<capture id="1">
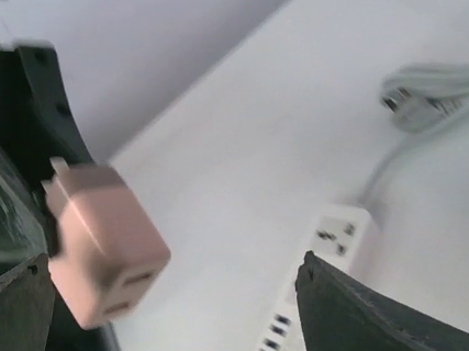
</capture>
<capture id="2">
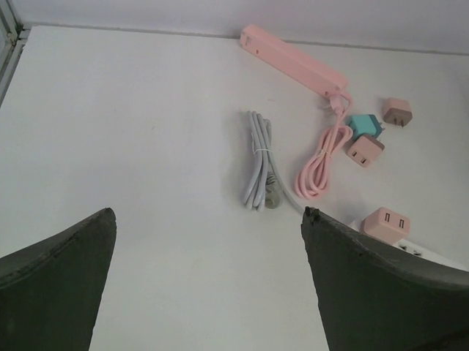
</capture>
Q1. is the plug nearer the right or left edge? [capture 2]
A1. Right

